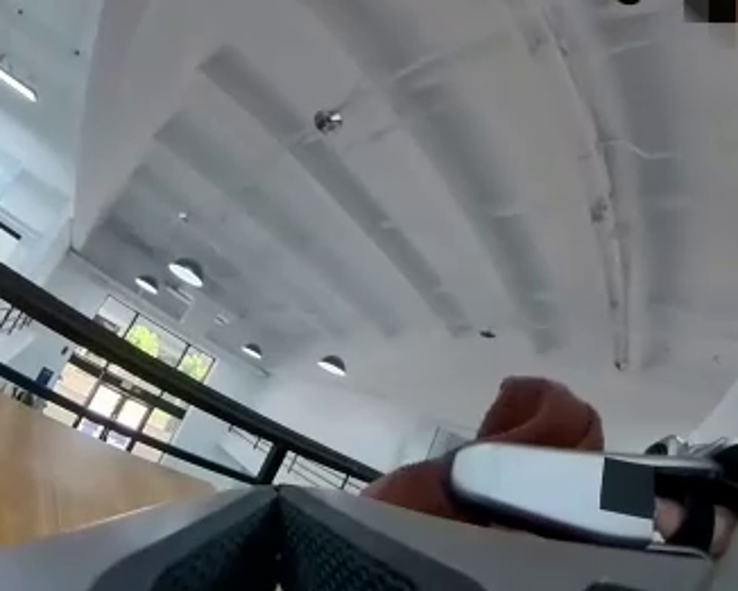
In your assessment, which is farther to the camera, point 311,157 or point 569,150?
point 311,157

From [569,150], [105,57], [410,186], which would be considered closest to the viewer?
[105,57]

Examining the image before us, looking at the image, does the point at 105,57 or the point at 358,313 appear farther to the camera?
the point at 358,313

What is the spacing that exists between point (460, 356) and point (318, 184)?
149.34 inches

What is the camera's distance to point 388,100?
286.1 centimetres

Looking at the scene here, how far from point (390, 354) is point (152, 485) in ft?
19.903

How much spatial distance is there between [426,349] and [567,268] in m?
3.016

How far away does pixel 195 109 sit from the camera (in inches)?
139.37

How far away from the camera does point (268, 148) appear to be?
3.808 meters

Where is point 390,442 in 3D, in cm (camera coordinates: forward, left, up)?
(637.9, -49.6, -281.5)

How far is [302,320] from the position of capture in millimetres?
6810

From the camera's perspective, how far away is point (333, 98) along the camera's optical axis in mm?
3040

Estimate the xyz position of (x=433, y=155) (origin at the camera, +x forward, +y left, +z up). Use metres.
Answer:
(3.210, -0.636, 1.310)

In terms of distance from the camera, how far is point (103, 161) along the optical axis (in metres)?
2.593

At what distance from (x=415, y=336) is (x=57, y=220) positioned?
6.548m

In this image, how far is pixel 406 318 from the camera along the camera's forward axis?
5909 mm

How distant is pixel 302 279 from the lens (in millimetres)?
5851

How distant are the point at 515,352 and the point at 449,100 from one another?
4.198 m

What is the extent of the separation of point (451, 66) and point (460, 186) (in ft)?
4.065

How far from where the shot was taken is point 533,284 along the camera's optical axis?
4.266 metres

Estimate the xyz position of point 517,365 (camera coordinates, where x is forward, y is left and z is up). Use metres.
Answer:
(5.652, -2.476, -1.116)

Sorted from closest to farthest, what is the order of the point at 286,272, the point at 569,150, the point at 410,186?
1. the point at 569,150
2. the point at 410,186
3. the point at 286,272

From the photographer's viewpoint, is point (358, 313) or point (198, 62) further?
point (358, 313)
